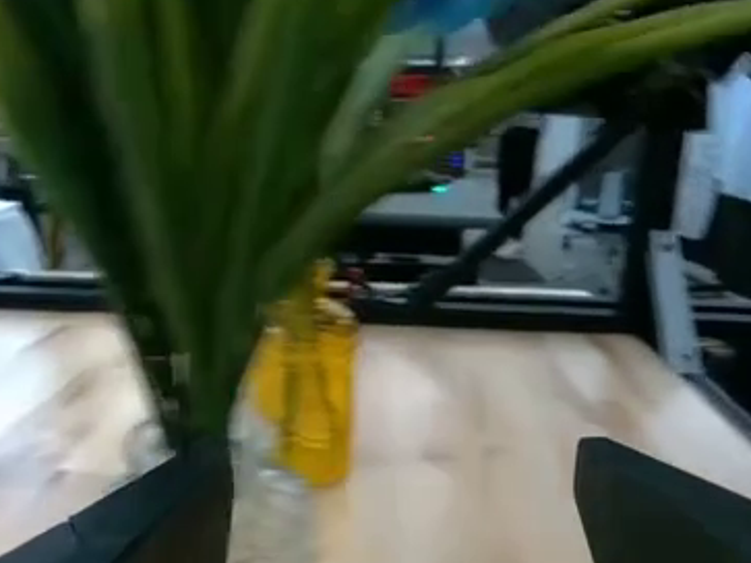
Operator: In 3D, how far are the fingertips from the green stems at pixel (176,156)? A rough figure will do.
Robot: Distance from the claw tips to the green stems at pixel (176,156) is estimated at 7 cm.
